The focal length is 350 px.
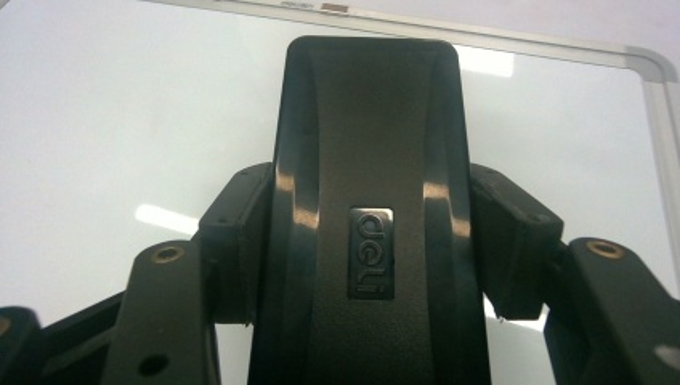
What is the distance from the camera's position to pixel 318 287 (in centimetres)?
7.4

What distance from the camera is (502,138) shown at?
18.6 centimetres

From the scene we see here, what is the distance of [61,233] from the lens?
169mm

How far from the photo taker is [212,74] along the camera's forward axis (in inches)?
8.41

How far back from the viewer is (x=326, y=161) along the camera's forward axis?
0.278ft

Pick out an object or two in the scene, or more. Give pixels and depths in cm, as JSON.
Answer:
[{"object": "black eraser", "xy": [369, 161], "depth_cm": 8.5}]

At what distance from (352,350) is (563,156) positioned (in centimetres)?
16.6

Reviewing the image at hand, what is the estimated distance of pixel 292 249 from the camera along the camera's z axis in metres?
0.078

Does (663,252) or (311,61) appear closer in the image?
(311,61)

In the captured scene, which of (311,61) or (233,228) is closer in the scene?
(233,228)

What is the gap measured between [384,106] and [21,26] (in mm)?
289

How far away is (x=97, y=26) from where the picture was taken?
236 mm

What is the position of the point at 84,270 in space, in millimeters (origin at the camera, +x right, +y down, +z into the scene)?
(-118, 36, 160)

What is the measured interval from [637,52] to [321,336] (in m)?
0.254

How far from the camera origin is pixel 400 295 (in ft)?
0.241

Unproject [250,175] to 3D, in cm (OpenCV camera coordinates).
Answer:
(-2.3, -0.4, 9.1)

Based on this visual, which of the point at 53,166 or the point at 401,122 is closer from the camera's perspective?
the point at 401,122

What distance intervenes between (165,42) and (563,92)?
0.248 metres
